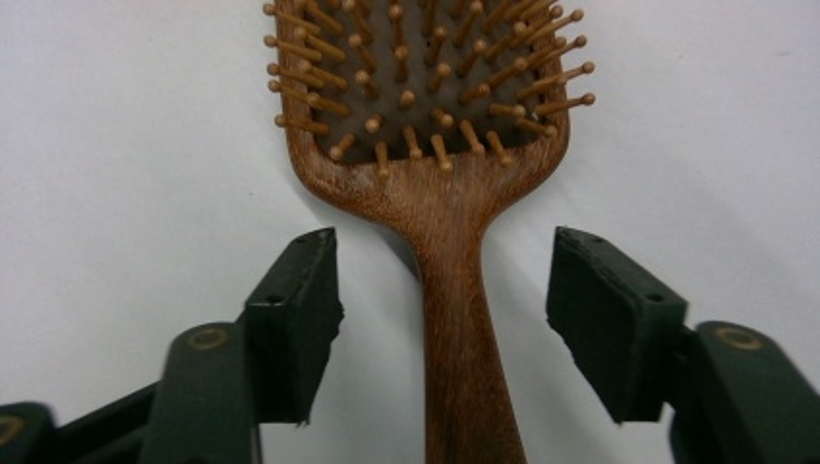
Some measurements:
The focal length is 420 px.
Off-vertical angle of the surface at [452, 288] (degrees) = 85°
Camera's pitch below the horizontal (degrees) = 80°
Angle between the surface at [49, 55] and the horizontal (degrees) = 0°
